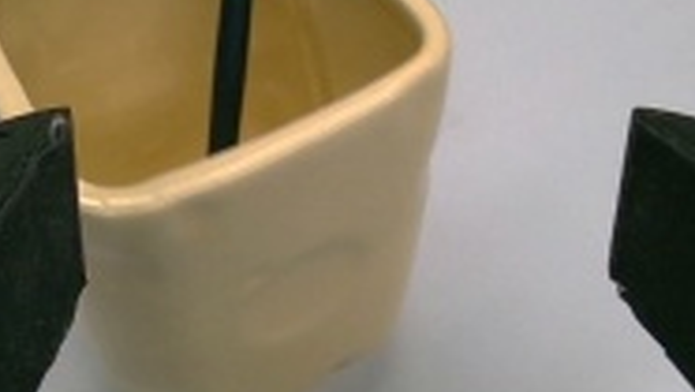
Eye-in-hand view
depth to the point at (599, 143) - 289 millimeters
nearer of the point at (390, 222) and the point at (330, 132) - the point at (330, 132)
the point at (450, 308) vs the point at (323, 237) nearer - the point at (323, 237)
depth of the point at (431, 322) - 243 millimeters
